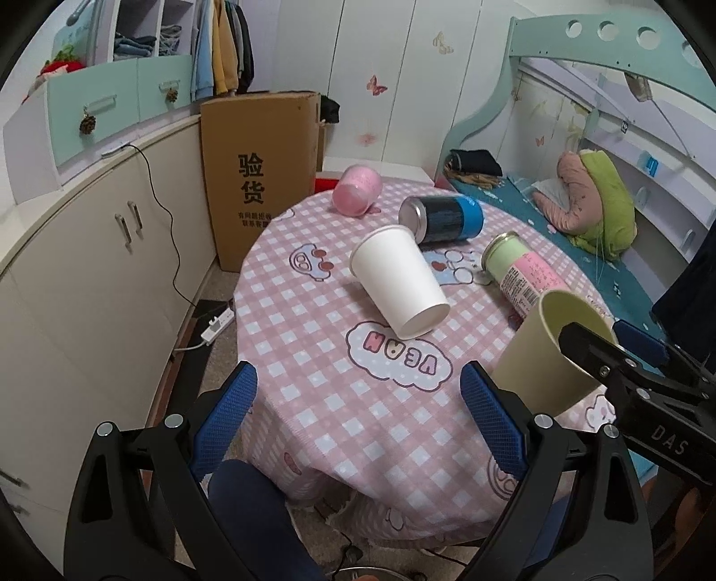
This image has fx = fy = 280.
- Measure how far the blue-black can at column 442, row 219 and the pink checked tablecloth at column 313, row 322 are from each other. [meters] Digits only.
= 0.207
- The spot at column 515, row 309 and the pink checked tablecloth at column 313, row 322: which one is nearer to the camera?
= pink checked tablecloth at column 313, row 322
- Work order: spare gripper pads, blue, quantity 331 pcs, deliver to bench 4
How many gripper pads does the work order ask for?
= 331 pcs
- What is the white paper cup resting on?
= The white paper cup is on the table covered with a checked cloth.
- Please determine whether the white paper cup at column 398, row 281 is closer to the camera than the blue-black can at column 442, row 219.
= Yes.
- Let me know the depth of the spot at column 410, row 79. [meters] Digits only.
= 1.268
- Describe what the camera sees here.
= Black gripper arms with blue pads reach over a round table holding cups, cans and a pink object, with cabinets, a big carton and a bed around it.
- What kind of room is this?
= a bedroom
